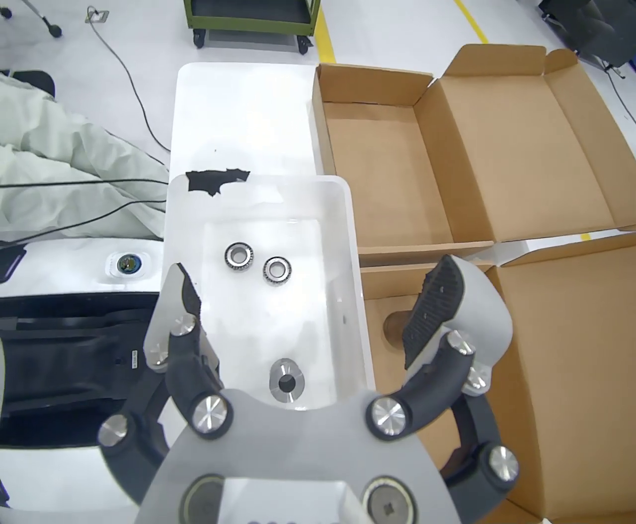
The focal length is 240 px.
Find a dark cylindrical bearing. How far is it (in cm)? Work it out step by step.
Position in the image: (239, 255)
Edge pixels: (224, 256), (253, 256)
Apparent span = 253 - 224 = 29 px
Physical span ≈ 3.7 cm
Depth = focal length · physical span / apparent span = 240 · 3.7 / 29 = 30.6 cm
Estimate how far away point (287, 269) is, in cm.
31.6
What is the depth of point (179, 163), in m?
0.355
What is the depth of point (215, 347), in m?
0.292
